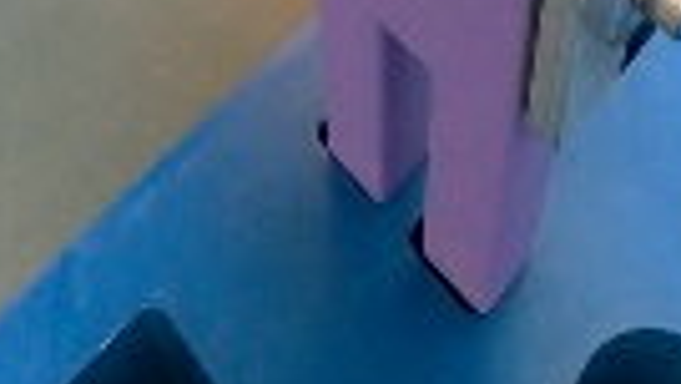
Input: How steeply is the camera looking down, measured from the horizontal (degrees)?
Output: 60
